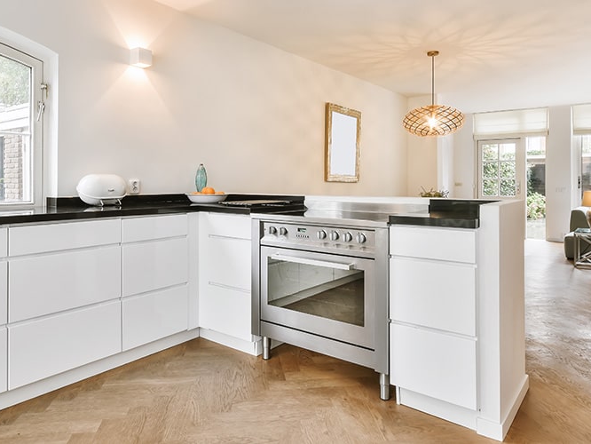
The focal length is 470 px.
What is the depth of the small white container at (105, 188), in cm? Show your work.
Endpoints: (76, 190), (129, 190)
Actual span: about 30.8 cm
Span in the image = 129 - 76 = 53 px
Distance from the camera = focal length * actual span / span in the image = 470 * 30.8 / 53 = 273.1 cm
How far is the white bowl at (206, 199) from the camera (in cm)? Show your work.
Endpoints: (186, 196), (227, 196)
Actual span: about 28.4 cm
Span in the image = 227 - 186 = 41 px
Distance from the camera = focal length * actual span / span in the image = 470 * 28.4 / 41 = 325.6 cm
